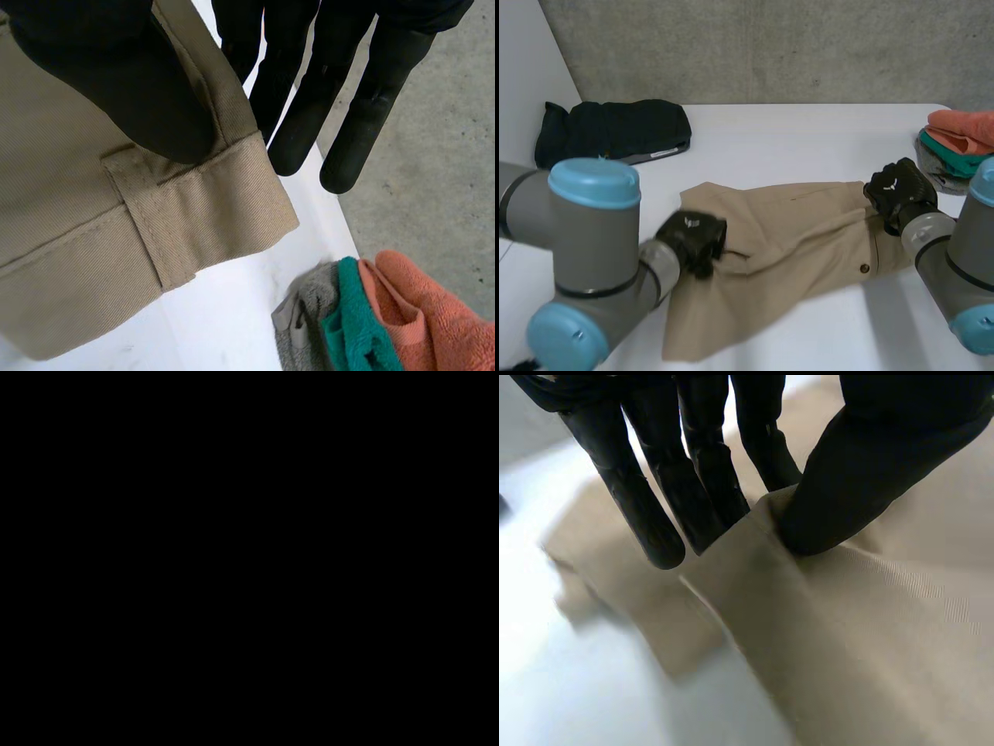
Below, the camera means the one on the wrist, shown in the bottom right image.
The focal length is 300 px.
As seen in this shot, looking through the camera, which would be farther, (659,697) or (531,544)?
(531,544)

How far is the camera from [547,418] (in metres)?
0.584

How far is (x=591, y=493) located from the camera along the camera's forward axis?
361mm

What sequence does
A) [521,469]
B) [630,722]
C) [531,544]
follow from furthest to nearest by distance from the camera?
[521,469], [531,544], [630,722]

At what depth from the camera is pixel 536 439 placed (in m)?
0.585

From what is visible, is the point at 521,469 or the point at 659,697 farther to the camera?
the point at 521,469

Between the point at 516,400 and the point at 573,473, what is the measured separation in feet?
0.855

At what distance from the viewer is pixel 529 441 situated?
580 mm

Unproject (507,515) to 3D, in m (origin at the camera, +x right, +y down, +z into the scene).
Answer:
(-0.297, -0.060, 0.374)

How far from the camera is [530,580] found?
0.272m

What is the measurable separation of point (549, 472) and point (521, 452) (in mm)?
186

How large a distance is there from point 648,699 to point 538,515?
0.912ft

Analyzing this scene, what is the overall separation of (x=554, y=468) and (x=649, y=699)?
439mm

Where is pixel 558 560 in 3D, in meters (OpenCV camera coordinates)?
(-0.179, -0.003, 0.287)

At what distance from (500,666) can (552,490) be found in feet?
0.868

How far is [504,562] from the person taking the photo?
29.2cm

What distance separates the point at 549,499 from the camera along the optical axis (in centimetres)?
38.0

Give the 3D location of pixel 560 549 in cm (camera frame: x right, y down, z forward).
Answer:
(-18.3, -1.4, 29.6)

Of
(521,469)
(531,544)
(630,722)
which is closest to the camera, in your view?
(630,722)

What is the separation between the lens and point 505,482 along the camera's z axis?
478 millimetres

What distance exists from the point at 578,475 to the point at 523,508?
0.083m

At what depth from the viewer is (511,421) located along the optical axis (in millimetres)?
552
